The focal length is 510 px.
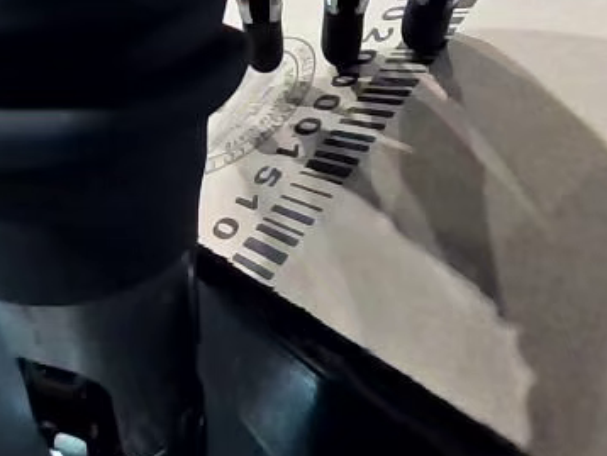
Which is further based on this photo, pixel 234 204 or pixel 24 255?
pixel 234 204

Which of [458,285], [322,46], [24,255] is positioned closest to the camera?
[24,255]

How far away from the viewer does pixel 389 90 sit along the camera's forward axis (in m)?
0.143

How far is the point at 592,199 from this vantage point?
0.103 metres

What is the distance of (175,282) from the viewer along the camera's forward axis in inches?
2.76

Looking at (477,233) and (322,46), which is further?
(322,46)

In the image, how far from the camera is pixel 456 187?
116 millimetres

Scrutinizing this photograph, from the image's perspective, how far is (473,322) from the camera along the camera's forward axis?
0.332 feet

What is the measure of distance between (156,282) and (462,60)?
0.350ft

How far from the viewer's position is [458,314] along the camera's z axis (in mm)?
103

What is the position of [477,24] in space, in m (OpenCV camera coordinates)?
(0.048, -0.057, 0.142)

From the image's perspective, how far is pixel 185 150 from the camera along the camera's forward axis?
0.059m

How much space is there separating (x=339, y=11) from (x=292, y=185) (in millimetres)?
52

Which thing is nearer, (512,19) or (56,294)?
(56,294)

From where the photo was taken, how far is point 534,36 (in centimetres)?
13.0

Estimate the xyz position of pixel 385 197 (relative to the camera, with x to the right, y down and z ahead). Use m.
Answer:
(0.019, -0.008, 0.123)

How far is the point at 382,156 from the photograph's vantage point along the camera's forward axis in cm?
13.0

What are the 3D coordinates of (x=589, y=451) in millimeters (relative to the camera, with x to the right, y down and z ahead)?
(43, 34, 84)

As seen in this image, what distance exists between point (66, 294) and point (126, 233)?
0.44 inches

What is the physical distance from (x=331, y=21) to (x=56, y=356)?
0.383ft

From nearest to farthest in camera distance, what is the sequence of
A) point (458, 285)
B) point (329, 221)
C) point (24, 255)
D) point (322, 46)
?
point (24, 255), point (458, 285), point (329, 221), point (322, 46)

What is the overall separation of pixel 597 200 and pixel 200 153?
0.262ft
